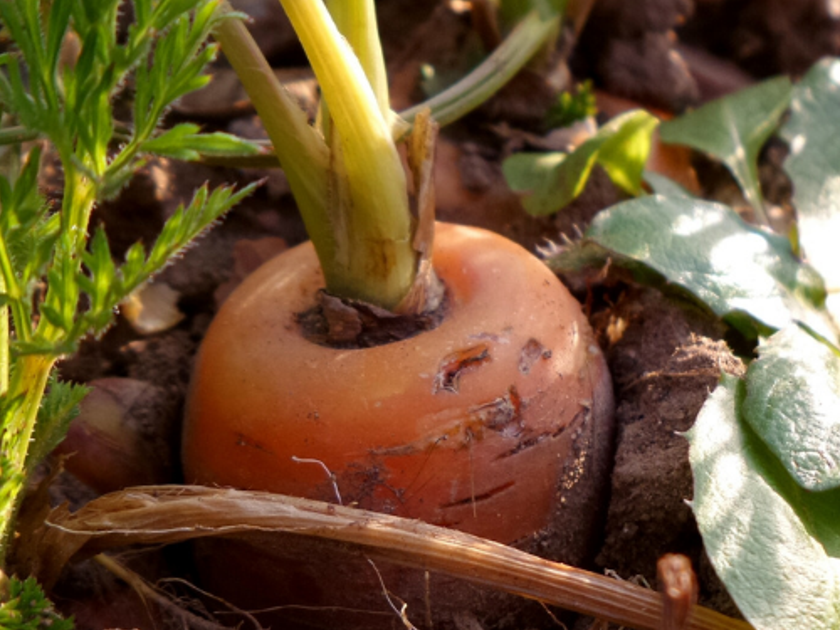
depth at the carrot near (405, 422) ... 15.6 cm.
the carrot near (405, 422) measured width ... 4.7 cm.
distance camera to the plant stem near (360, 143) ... 15.7 cm.
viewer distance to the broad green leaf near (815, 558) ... 14.6 cm.
